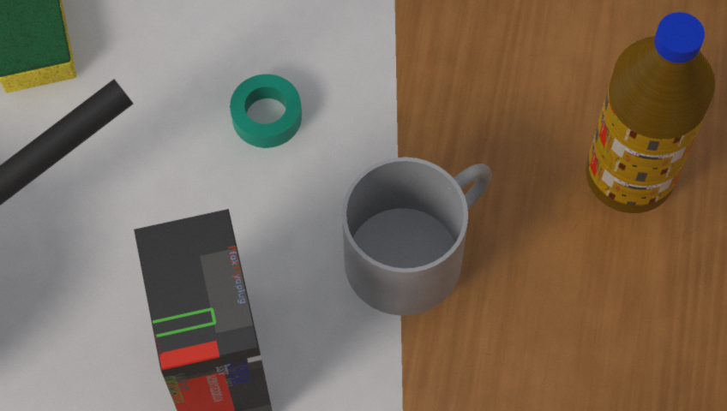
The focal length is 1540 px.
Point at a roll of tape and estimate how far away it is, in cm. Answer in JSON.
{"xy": [257, 92], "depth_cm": 118.3}
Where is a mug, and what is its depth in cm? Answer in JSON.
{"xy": [407, 232], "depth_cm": 114.4}
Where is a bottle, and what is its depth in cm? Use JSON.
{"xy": [651, 116], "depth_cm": 101.9}
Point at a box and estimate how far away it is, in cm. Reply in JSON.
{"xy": [202, 314], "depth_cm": 95.9}
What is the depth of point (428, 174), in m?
1.088
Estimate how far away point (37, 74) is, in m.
1.182
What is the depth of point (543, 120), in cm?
118.6
